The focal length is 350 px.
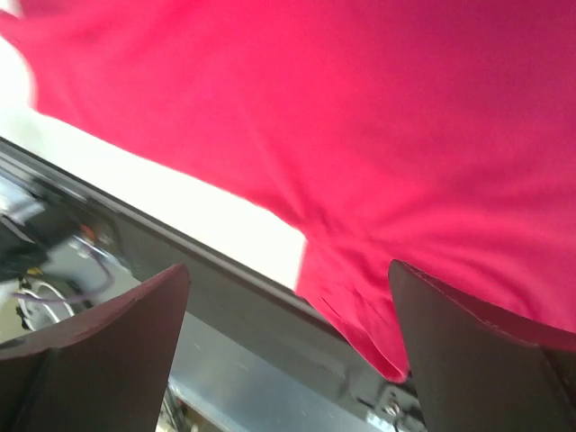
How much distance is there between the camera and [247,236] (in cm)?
35.7

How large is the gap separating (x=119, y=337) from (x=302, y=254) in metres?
0.233

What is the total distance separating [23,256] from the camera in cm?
46.7

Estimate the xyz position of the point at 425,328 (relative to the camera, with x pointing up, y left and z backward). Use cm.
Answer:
(-3.5, -4.4, -11.3)

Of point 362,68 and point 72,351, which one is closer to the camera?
point 72,351

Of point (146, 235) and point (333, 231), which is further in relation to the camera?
point (146, 235)

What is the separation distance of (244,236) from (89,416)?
0.914ft

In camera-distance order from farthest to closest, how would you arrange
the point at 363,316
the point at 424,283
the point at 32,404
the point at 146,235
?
1. the point at 146,235
2. the point at 363,316
3. the point at 424,283
4. the point at 32,404

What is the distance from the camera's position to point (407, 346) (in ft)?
0.425

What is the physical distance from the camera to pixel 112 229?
0.503 meters

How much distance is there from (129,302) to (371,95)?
17.5 cm

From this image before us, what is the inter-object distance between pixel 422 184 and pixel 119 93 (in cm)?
29.0

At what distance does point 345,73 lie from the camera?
0.210m

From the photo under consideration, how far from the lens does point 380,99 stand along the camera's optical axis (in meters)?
0.207

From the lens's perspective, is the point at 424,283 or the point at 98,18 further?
the point at 98,18

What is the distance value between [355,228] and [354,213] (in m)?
0.012

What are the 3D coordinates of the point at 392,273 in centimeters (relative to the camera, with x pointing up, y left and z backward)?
(-2.2, -4.3, -14.6)

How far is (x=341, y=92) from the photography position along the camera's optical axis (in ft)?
0.714

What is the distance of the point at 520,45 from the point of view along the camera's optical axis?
0.159m

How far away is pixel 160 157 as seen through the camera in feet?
1.167

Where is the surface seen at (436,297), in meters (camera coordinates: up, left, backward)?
(-0.023, -0.044, -0.105)

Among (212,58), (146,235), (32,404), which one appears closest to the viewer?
(32,404)

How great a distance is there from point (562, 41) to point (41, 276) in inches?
39.15
